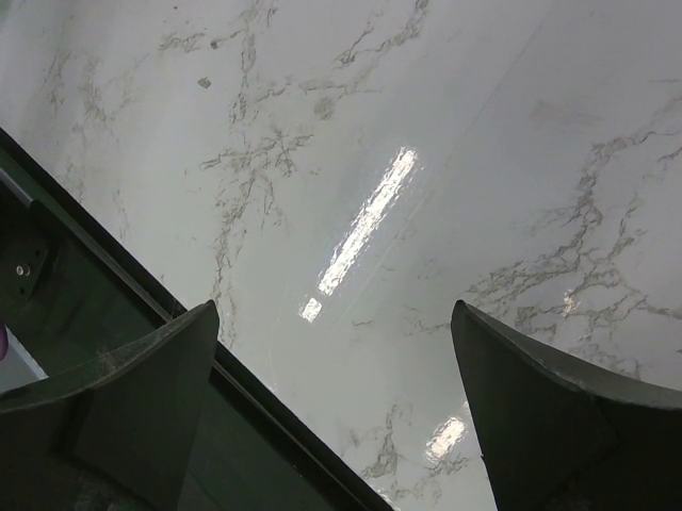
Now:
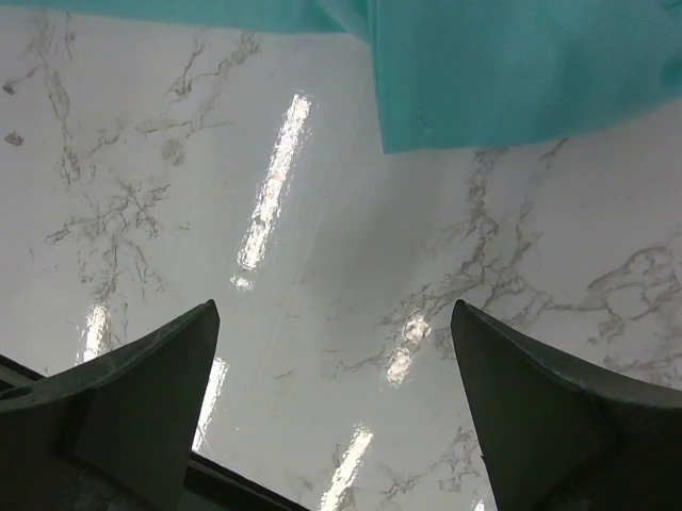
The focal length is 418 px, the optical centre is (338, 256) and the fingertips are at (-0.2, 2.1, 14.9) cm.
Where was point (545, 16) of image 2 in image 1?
out of view
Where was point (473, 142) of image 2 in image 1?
[594, 134]
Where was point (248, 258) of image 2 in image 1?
[360, 208]
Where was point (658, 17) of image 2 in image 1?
out of view
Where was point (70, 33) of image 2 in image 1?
[273, 8]
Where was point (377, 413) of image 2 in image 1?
[442, 381]
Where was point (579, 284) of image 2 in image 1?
[677, 291]
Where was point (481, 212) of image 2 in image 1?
[587, 201]
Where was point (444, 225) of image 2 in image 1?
[549, 207]
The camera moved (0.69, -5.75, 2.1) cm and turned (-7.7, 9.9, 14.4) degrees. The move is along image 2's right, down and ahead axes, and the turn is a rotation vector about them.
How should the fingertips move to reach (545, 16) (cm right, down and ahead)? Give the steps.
Same point in image 1: out of view, so can't triangulate
Depth ≈ 15.9 cm
Right of the camera ≈ 8.0 cm
Down from the camera ≈ -9.3 cm
Offset = (right, down, depth) - fingertips = (8.0, -9.3, 15.9) - (-0.2, 2.1, 14.9) = (8.2, -11.4, 1.0) cm
Between the fingers? no
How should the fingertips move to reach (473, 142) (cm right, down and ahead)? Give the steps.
Same point in image 1: (594, 134)
Lens distortion: small
Corrected for the turn = (594, 134) rotated by (7.7, -9.9, -14.4) degrees = (472, 32)
Parallax in y = 32 - 142 = -110 px
Pixels from centre = 32 - 256 = -224 px
Depth = (focal length × move down - pixels from centre × move ahead) / parallax = (418 × (-5.75) - (-224) × 2.1) / (-110) = (-2403.5 - (-470.4)) / (-110) = -1933.1 / (-110) = 17.6 cm
Right of the camera = (x - centre x) × depth / focal length = (473 - 338) × 17.6 / 418 = 5.7 cm
Down from the camera = (y - centre y) × depth / focal length = (142 - 256) × 17.6 / 418 = -4.8 cm
Offset = (right, down, depth) - fingertips = (5.7, -4.8, 17.6) - (-0.2, 2.1, 14.9) = (5.9, -6.9, 2.7) cm
Between the fingers? no
